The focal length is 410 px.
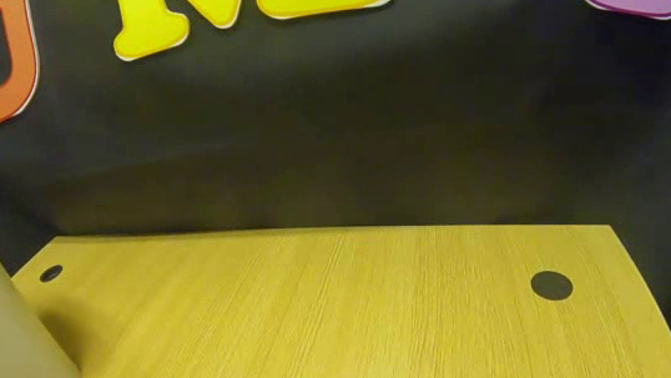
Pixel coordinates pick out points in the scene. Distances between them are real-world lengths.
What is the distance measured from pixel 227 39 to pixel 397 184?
29.3 cm

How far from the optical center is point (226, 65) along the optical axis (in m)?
0.448

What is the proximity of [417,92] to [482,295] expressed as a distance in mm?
269

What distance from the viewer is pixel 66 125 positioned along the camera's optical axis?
527 mm

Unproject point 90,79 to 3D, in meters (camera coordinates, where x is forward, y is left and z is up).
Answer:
(0.483, 0.342, 0.201)

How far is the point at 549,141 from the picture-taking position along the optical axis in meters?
0.437

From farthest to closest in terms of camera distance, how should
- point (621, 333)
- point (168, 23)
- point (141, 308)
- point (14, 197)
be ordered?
point (14, 197) > point (141, 308) > point (168, 23) > point (621, 333)

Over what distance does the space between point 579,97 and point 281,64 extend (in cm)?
34.5

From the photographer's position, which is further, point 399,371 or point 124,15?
point 124,15

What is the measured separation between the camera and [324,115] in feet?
1.532

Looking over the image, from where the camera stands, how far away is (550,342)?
1.128ft

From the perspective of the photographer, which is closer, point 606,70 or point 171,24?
point 606,70

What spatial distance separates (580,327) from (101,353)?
57.9 cm

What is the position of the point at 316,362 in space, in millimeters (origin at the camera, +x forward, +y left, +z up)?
(365, 17, -197)

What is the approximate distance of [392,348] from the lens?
0.371 meters

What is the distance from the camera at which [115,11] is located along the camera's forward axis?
0.427 metres

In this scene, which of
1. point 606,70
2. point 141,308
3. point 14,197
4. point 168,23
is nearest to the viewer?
point 606,70

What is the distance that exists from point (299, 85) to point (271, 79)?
0.035 meters

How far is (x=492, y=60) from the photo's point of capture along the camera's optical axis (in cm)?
39.5

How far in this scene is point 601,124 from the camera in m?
0.405

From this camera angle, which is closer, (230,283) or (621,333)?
(621,333)

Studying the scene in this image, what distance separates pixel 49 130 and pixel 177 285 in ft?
1.231

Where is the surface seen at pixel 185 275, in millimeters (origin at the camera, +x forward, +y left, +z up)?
(536, 218, -137)
